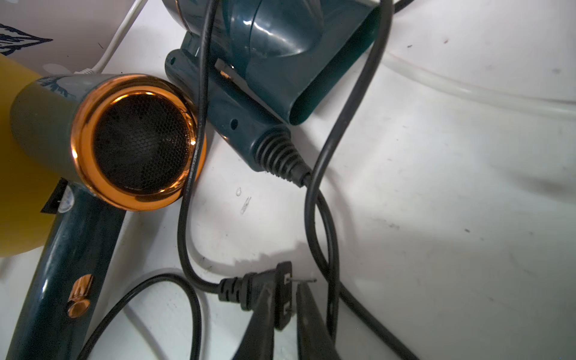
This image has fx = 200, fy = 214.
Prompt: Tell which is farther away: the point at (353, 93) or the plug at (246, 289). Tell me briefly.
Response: the plug at (246, 289)

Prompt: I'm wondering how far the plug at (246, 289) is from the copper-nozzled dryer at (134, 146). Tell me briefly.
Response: Approximately 10.4 cm.

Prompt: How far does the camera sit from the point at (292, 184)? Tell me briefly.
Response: 12.6 cm or so.

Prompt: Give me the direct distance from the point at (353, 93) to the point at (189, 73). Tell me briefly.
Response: Close to 12.4 cm.

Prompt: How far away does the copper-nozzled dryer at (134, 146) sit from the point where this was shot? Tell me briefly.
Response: The depth is 12.4 cm.

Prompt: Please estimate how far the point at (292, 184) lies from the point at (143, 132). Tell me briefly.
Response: Just about 9.9 cm.

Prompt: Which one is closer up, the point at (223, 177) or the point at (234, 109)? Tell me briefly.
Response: The closer one is the point at (234, 109).

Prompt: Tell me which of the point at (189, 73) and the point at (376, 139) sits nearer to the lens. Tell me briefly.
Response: The closer one is the point at (376, 139).

